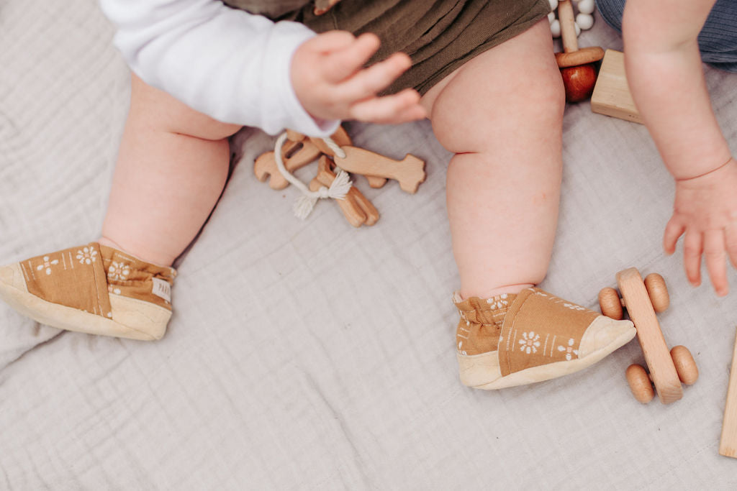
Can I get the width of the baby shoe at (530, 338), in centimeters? 6.2 cm
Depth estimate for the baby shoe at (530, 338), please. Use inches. 22.4 in
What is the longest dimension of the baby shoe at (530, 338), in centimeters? 12.0 cm
